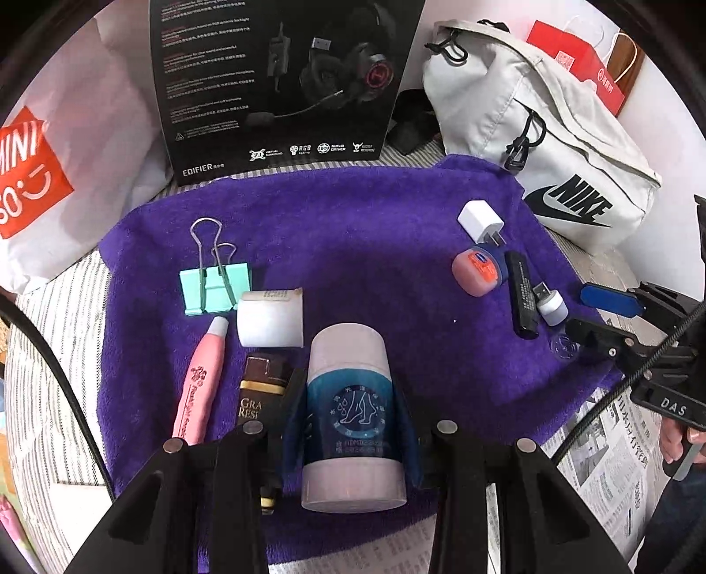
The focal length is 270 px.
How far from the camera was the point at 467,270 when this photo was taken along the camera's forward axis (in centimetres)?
17.1

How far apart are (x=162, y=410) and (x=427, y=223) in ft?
0.74

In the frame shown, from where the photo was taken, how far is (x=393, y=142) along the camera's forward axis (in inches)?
11.10

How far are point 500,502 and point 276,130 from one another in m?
0.28

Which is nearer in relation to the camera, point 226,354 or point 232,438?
point 232,438

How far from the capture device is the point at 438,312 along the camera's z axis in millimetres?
169

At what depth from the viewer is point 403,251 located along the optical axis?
0.19 metres

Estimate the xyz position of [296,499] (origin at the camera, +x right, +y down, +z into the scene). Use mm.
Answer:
(-25, 93, 105)

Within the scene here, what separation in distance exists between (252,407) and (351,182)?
0.16 m

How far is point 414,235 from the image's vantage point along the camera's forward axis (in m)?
0.20

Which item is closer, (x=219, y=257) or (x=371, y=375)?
(x=371, y=375)

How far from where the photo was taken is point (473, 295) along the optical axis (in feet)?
0.57

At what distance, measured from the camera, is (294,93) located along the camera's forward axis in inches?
6.59

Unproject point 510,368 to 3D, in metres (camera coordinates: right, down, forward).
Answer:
(0.109, 0.041, 0.156)

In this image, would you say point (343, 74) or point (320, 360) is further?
point (343, 74)

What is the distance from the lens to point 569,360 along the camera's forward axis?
16.2 centimetres

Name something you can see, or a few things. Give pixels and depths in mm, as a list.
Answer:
- white roll [272, 318]: 122 mm
- mint binder clip [214, 286]: 138 mm
- dark brown box [260, 389]: 120 mm
- purple towel [354, 228]: 193 mm
- pink tube [201, 375]: 116 mm
- white cylindrical bottle [348, 415]: 86 mm

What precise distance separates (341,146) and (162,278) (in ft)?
0.66
